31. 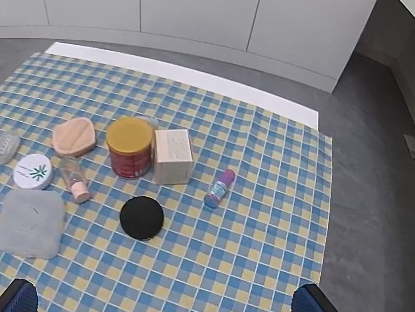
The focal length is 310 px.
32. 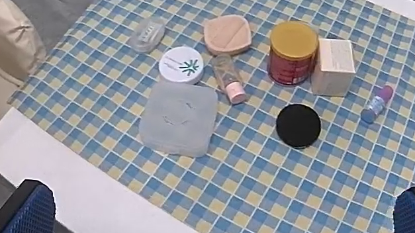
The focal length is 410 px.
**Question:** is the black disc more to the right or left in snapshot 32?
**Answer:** right

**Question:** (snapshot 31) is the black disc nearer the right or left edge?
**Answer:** left

